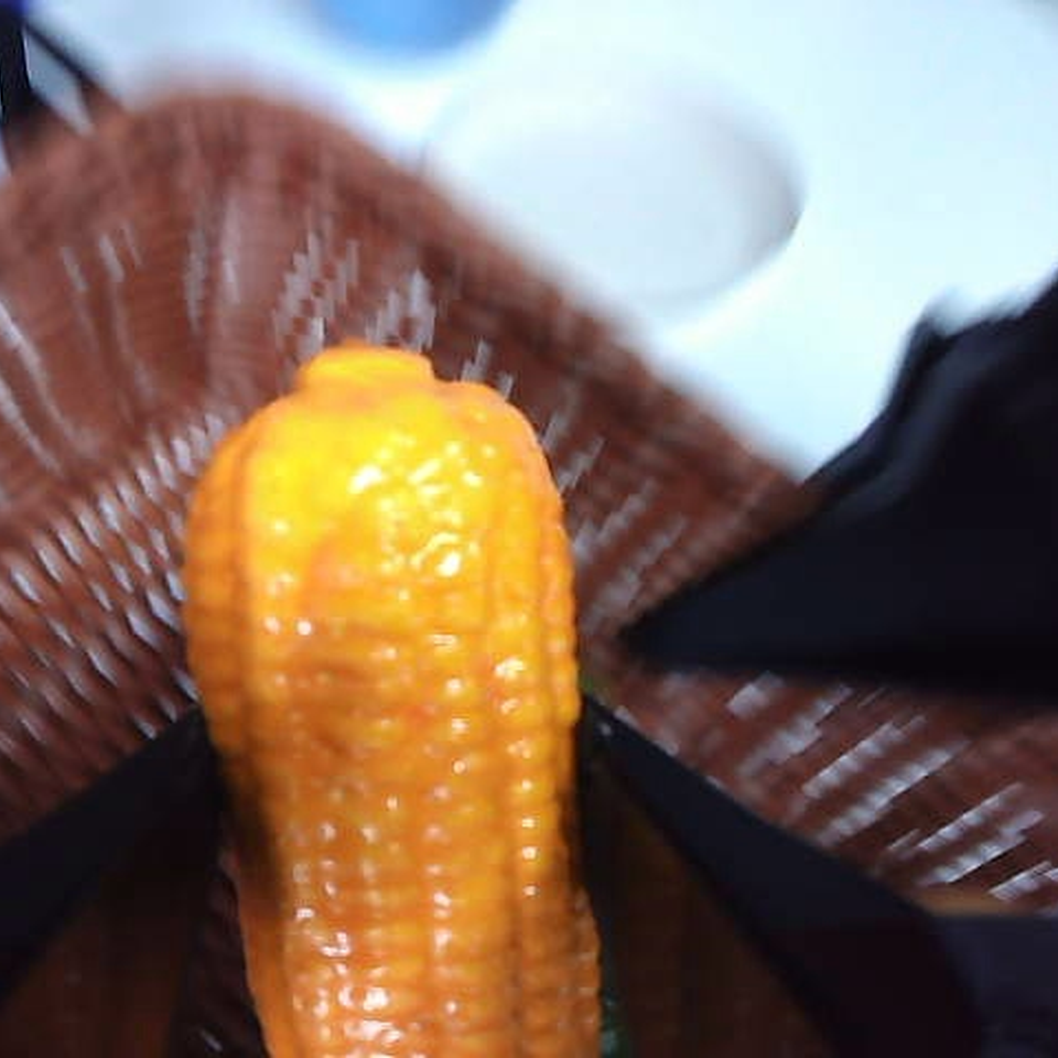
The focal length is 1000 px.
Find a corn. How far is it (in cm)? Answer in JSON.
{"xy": [378, 567], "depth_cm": 10.7}
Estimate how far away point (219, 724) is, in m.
0.12
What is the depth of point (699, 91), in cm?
57.0
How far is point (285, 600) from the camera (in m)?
0.11
